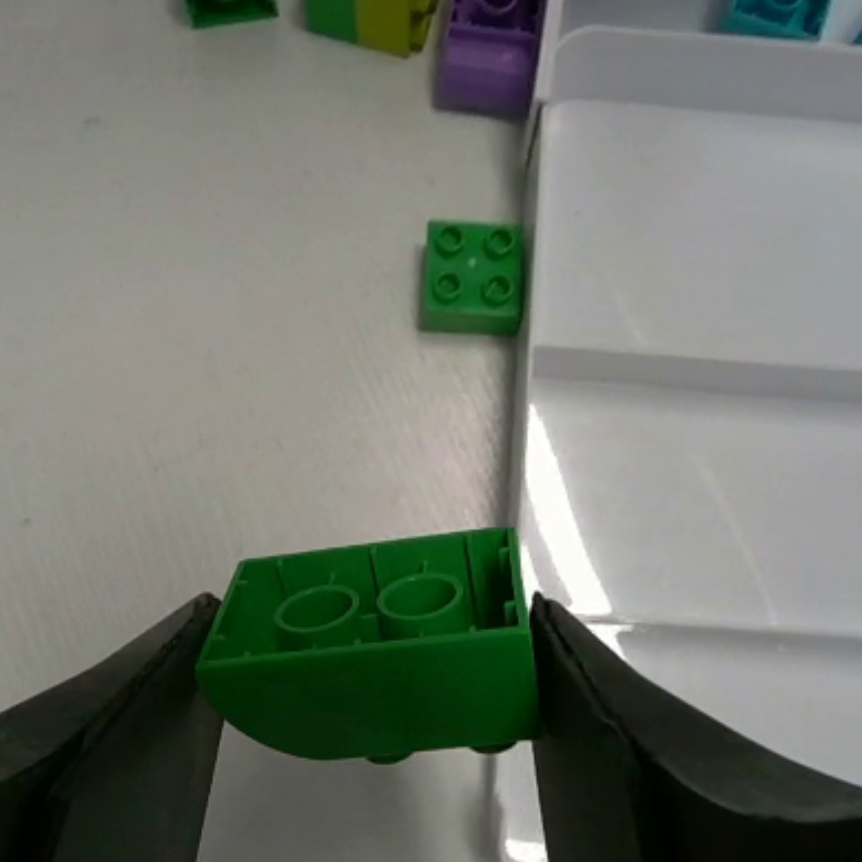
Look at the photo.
Q1. What is the true 3D distance from the white tray at (821,477) to the green lego at (382,652)?
A1. 22.2 cm

Q2. Is the green lego at (382,652) more than 7.7 cm in width? (yes/no)
A2. no

Q3. Order the white tray at (821,477) and the green lego at (382,652) by distance to the camera: which is closest?
A3. the green lego

